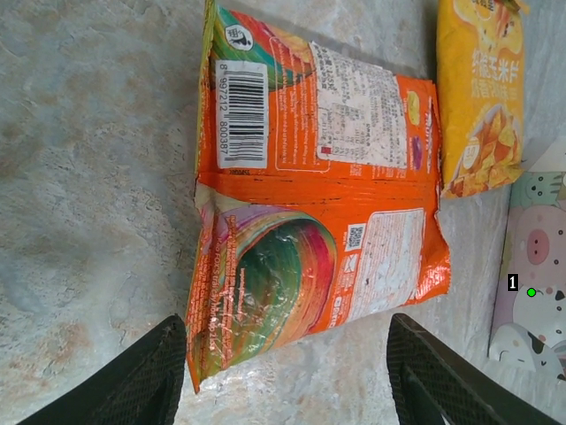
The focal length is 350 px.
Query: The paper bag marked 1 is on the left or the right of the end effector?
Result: Right.
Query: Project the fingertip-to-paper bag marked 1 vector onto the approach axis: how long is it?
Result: 6 inches.
